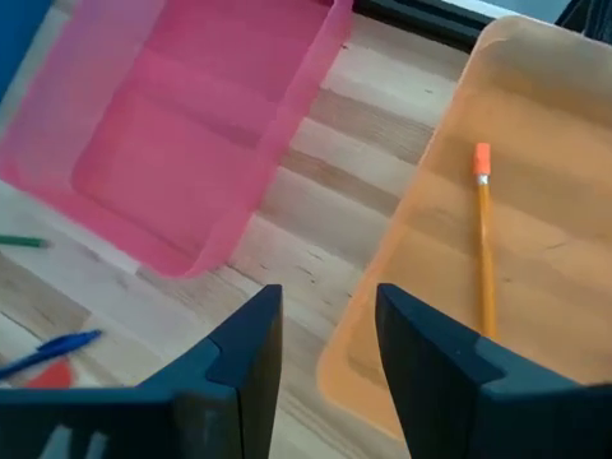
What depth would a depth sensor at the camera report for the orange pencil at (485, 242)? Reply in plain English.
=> Seen from the camera, the orange pencil at (485, 242) lies at a depth of 292 millimetres.
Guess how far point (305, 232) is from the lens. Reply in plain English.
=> From the viewpoint of this photo, point (305, 232) is 320 millimetres away.
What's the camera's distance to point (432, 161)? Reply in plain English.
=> The z-distance from the camera to point (432, 161) is 312 millimetres.
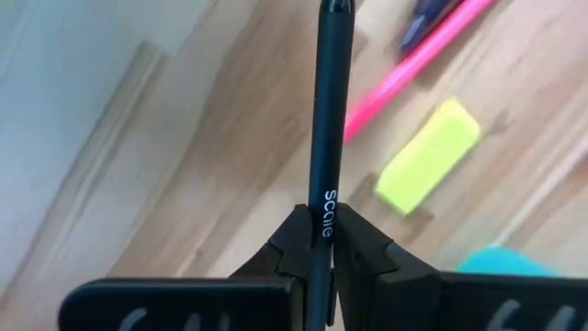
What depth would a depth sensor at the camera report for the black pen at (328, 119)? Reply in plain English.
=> Seen from the camera, the black pen at (328, 119) lies at a depth of 88 millimetres.
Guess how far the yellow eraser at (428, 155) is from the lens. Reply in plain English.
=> From the viewpoint of this photo, the yellow eraser at (428, 155) is 130 millimetres away.
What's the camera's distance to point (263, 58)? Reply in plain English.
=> The z-distance from the camera to point (263, 58) is 109 millimetres.
